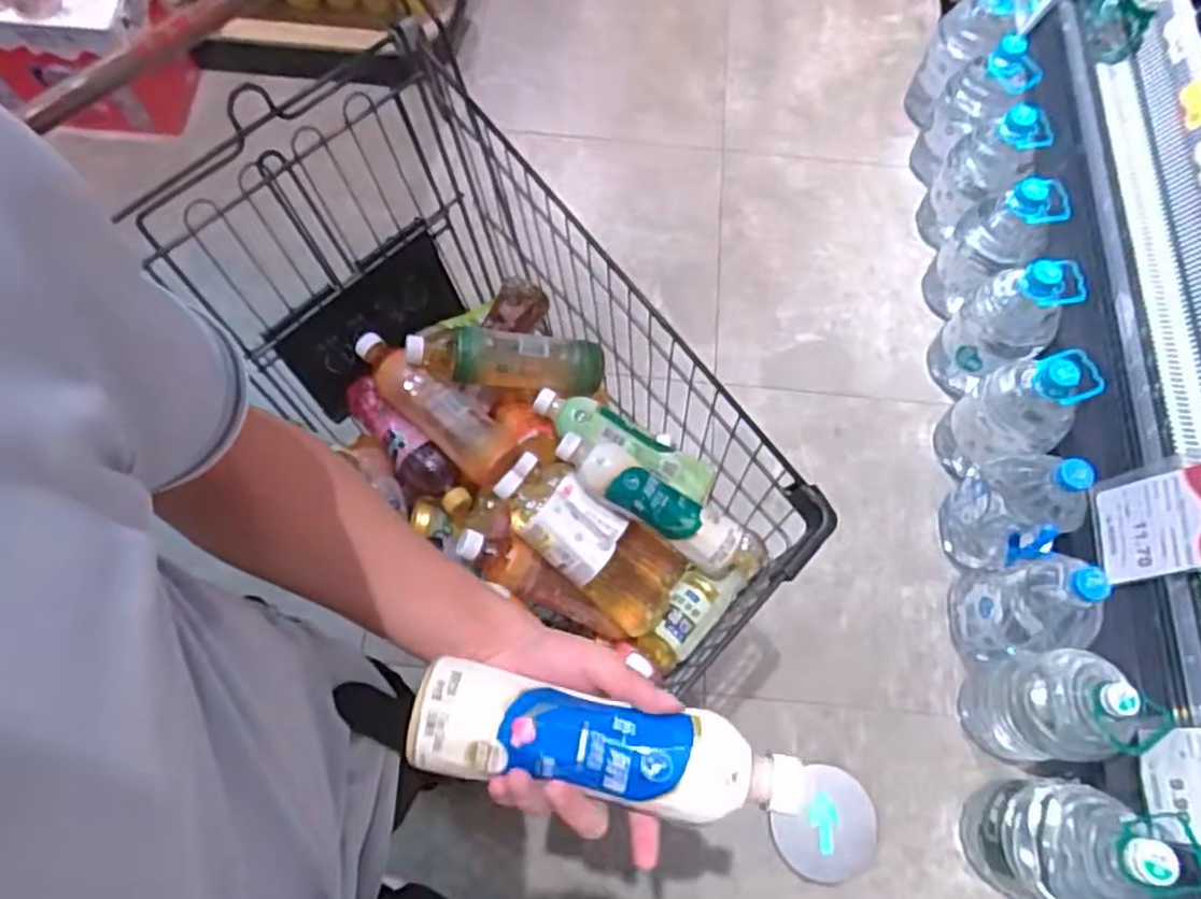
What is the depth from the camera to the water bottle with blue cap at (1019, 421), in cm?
144.9
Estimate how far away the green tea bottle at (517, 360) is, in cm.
89.9
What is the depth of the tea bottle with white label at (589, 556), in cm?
84.4
